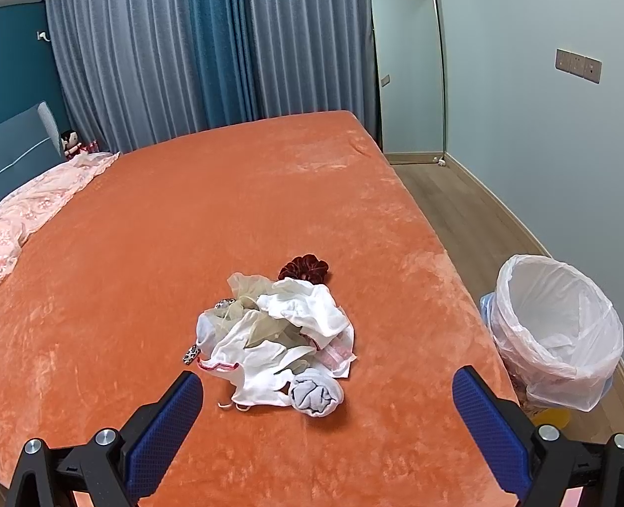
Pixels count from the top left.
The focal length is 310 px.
1. Which of the spot at (268, 413) and the spot at (534, 135) is at the greater distance from the camera? Reply in plain English.
Between the spot at (268, 413) and the spot at (534, 135), the one lying at greater depth is the spot at (534, 135).
2. What depth would a depth sensor at the camera report for the spot at (529, 235)? Reply in plain English.
In camera coordinates, the spot at (529, 235) has a depth of 121.1 cm.
3. Depth estimate for the spot at (153, 206), please. Reply in plain English.
The spot at (153, 206) appears at a camera distance of 84.8 cm.
4. Tell me if the spot at (500, 366) is nearer to the camera than 10 cm.
no
5. i need the depth for the spot at (155, 173)
Reply in plain English.
The depth of the spot at (155, 173) is 111.6 cm.
6. What's the z-distance of the spot at (577, 183) from the camera? Reply in plain English.
The image puts the spot at (577, 183) at a depth of 84.6 cm.
7. how far away is the spot at (529, 235) from the spot at (500, 366)
Reply in plain English.
The actual distance between the spot at (500, 366) and the spot at (529, 235) is close to 120.9 cm.
